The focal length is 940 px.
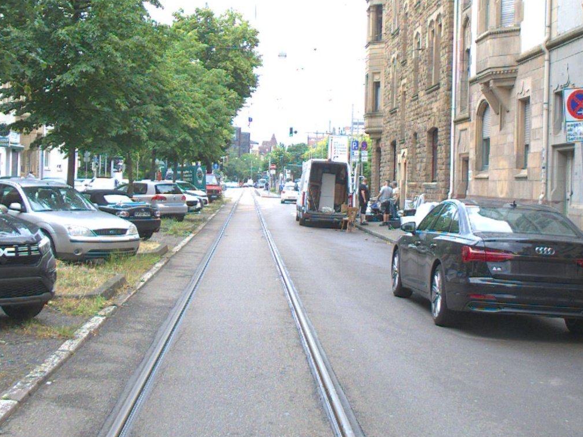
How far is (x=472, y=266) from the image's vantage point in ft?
34.0

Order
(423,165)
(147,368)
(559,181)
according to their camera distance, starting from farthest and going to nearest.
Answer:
(423,165) → (559,181) → (147,368)

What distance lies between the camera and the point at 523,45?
80.1 ft

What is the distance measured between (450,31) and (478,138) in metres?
5.08

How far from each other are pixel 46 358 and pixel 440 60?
27.8 meters

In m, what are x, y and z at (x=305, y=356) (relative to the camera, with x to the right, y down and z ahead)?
(0.12, 1.19, 8.55)

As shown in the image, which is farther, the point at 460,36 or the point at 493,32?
the point at 460,36

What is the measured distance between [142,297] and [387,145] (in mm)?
36564

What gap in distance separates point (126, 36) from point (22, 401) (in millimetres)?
14088

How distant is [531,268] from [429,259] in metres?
1.91

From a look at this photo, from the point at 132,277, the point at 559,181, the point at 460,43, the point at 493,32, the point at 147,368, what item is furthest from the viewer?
the point at 460,43

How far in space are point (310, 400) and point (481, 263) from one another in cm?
395

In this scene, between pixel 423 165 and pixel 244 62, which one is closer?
pixel 423 165

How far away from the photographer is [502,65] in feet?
82.3

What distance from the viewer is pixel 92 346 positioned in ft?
28.3

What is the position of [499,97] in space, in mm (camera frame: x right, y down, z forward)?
(5640, -3129, 25628)

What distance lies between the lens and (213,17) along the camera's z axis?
61780 mm

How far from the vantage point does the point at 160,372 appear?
7.62 meters

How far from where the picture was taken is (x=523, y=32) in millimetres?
24458

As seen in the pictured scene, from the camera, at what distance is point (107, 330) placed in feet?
31.3

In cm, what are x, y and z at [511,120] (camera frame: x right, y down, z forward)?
(589, -251, 2528)

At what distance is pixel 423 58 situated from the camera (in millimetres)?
37351
